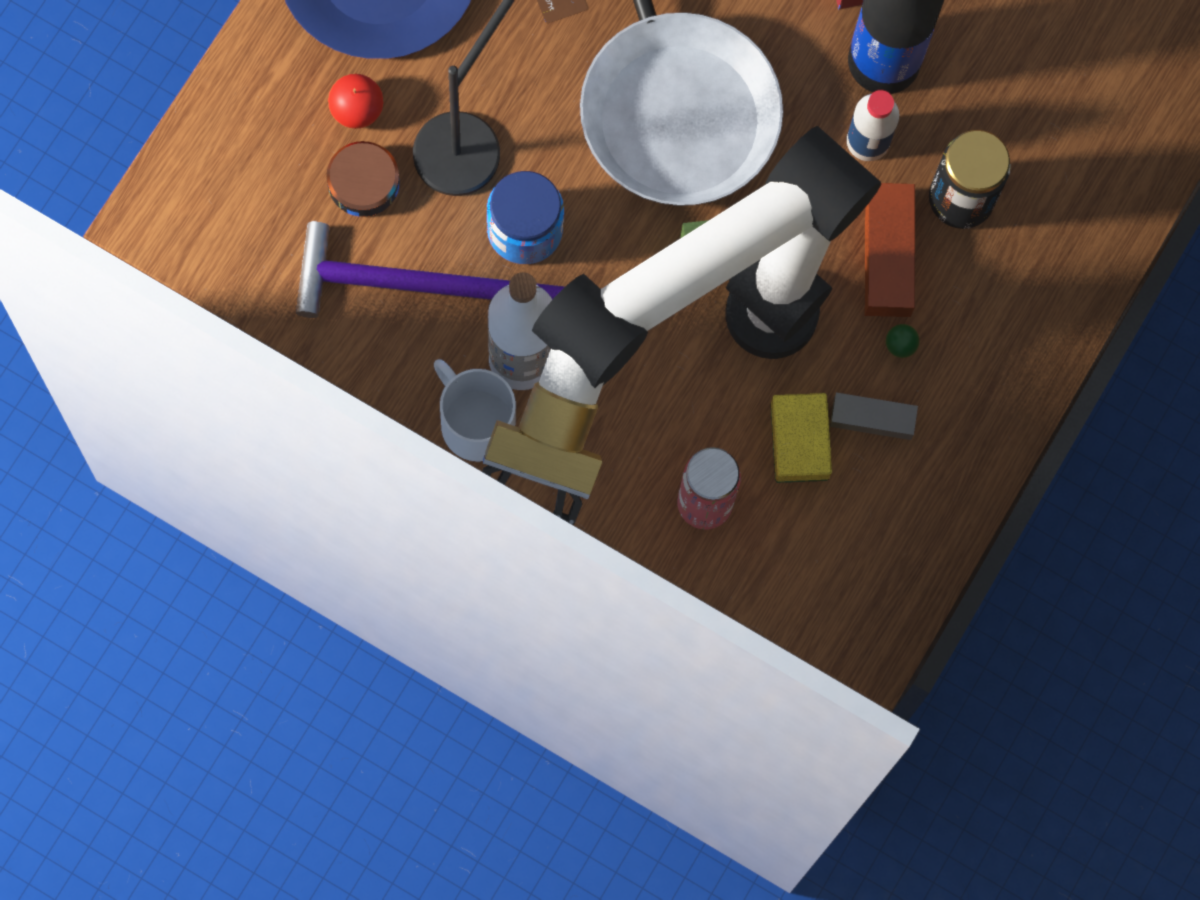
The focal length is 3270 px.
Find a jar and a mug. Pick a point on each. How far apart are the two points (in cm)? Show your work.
Jar: at (969, 179), depth ≈ 374.9 cm
Mug: at (472, 408), depth ≈ 381.2 cm
Gap across the image ≈ 63.0 cm
Depth gap = 381.2 − 374.9 = 6.3 cm
Straight-line distance = √(gap across the image² + depth gap²) = √(63.0² + 6.3²) = 63.3 cm
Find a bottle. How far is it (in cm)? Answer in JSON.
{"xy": [873, 126], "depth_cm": 380.2}
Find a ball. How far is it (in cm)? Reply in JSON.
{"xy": [902, 340], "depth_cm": 381.0}
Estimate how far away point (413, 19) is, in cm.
392.1
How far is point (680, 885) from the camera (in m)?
4.50
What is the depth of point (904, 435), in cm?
380.7
